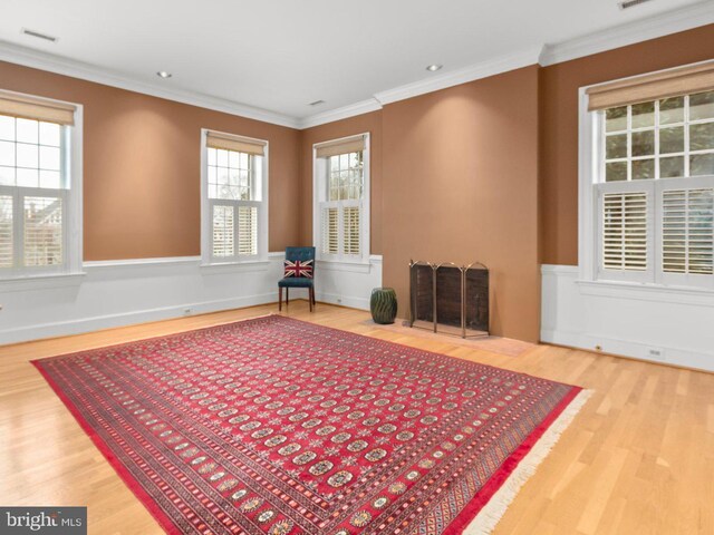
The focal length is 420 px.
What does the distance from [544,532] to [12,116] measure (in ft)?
18.8

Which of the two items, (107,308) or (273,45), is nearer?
(273,45)

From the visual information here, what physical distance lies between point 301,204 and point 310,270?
1336 millimetres

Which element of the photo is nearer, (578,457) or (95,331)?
(578,457)

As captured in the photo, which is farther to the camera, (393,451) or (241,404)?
(241,404)

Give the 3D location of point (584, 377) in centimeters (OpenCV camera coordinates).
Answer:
(187, 91, 343)

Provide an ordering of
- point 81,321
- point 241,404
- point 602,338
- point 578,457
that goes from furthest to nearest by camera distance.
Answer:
point 81,321 → point 602,338 → point 241,404 → point 578,457

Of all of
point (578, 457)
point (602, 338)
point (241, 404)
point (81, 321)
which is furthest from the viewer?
point (81, 321)

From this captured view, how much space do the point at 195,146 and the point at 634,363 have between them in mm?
5764

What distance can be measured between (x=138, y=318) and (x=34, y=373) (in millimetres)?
1850

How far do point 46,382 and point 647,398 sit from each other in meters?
4.53

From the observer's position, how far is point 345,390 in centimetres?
312

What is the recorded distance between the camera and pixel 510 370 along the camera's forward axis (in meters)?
3.58

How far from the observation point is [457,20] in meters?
3.73

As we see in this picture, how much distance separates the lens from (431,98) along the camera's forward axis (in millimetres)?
5176

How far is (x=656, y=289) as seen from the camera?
12.4 feet

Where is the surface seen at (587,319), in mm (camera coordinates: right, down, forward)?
(2323, 523, 4199)

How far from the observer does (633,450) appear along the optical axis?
227cm

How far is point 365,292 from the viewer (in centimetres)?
630

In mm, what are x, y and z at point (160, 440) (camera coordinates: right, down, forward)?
(-1121, 988, 2371)

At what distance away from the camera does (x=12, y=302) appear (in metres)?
4.34

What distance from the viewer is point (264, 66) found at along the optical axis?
4.80 m

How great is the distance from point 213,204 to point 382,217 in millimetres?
2454
